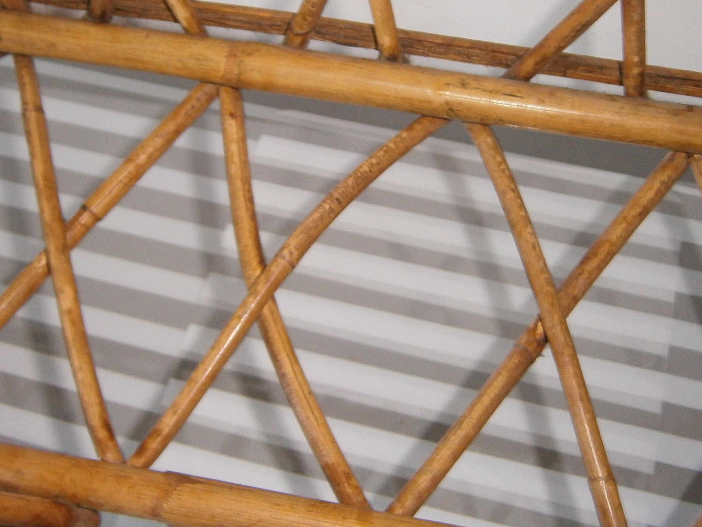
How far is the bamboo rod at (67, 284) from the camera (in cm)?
60.4
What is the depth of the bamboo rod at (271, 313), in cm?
58.4
